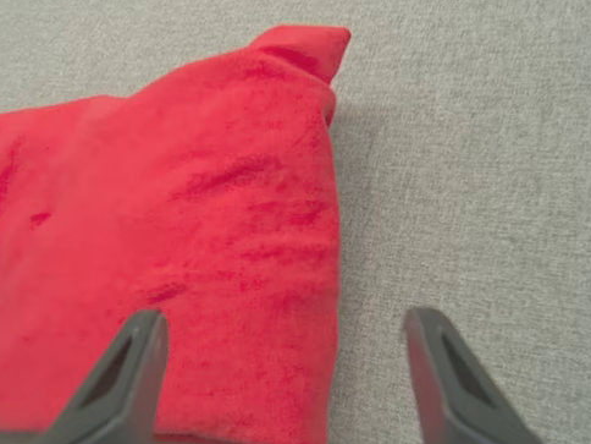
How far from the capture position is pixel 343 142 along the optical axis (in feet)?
0.740

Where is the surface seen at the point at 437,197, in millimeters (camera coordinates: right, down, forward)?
(46, -8, 200)

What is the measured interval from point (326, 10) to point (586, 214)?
0.147 meters

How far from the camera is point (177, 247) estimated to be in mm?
171

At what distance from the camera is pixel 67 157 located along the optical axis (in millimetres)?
211

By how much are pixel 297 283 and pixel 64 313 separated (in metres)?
0.073

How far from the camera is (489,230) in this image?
188mm

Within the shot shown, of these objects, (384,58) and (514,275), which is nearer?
(514,275)

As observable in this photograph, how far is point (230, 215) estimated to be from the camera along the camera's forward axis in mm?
171

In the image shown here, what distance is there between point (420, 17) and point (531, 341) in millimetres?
137

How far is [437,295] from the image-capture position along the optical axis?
18.5 centimetres

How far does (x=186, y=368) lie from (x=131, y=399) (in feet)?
0.271

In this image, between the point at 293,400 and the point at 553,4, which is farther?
the point at 553,4

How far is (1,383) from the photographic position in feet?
0.592

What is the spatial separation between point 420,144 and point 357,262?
47 mm

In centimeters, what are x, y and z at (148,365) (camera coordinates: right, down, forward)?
(-2.2, 2.2, 8.9)

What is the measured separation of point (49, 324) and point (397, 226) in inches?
4.51

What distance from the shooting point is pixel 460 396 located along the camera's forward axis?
0.085m

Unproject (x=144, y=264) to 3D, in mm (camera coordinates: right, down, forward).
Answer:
(-44, 13, 173)

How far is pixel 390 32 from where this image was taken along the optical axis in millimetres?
247
